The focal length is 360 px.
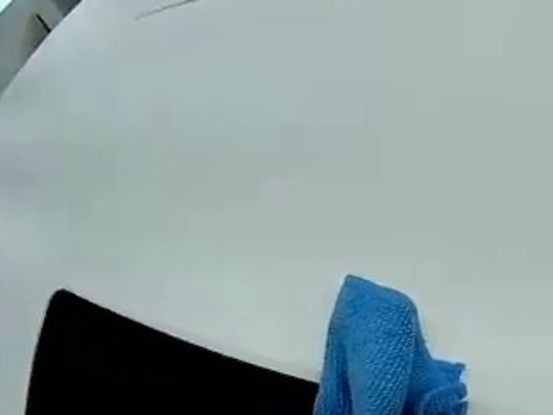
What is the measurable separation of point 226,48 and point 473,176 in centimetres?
21.2

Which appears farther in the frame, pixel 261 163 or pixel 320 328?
pixel 261 163

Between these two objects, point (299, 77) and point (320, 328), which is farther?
point (299, 77)

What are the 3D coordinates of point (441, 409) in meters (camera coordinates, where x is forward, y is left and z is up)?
(0.088, -0.049, -0.061)

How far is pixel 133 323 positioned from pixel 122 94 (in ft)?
0.686

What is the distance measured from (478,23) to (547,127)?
0.358 feet

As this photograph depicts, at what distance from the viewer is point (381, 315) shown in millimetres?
99

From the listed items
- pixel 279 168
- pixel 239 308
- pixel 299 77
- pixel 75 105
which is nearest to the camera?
pixel 239 308

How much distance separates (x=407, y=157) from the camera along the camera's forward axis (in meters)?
0.171

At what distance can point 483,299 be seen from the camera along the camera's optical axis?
0.126 meters

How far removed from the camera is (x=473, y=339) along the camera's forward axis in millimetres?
120

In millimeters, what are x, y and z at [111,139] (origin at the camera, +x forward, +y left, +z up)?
(260, 131, 57)

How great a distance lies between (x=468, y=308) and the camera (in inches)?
4.99

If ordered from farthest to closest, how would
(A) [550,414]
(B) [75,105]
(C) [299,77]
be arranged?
1. (B) [75,105]
2. (C) [299,77]
3. (A) [550,414]

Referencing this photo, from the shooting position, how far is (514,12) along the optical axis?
0.211 meters

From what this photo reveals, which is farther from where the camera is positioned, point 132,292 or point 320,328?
point 132,292

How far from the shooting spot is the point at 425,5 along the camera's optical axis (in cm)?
23.6

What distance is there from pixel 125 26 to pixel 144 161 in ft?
0.895

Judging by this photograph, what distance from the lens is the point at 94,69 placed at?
13.71 inches

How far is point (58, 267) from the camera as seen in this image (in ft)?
0.707

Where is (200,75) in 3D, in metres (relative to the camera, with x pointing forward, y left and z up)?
(0.260, 0.061, 0.101)

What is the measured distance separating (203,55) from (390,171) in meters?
0.192

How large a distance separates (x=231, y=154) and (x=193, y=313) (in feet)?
0.299
